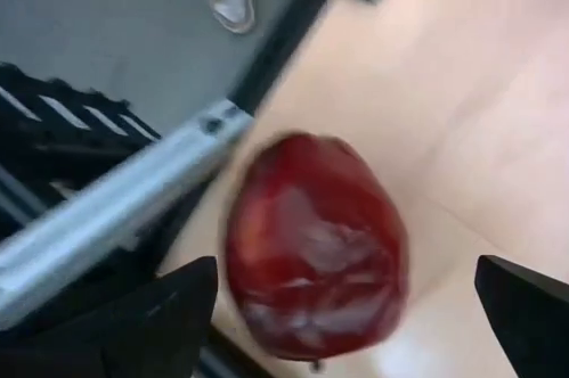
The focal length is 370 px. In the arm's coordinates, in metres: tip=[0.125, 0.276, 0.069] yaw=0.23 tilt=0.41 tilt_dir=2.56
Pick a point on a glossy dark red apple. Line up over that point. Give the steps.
Glossy dark red apple: at (317, 237)
Where the gripper would land: (352, 262)
Error right in the image ≈ -0.011 m
Error up in the image ≈ 0.008 m
Image right, in the arm's axes = (cos(yaw), sin(yaw)) = (cos(0.23), sin(0.23)) = (0.974, 0.228)
Image up, in the arm's axes = (-sin(yaw), cos(yaw)) = (-0.228, 0.974)
Move = error right · image right + error up · image up = -0.011 · (0.974, 0.228) + 0.008 · (-0.228, 0.974) = (-0.013, 0.005) m
Target = tip + move = (0.125, 0.276) + (-0.013, 0.005) = (0.112, 0.281) m
Distance to move = √((-0.013)² + 0.005²) = 0.014 m
Lined up before moving (within 0.02 m)? 0.014 < 0.02, so yes
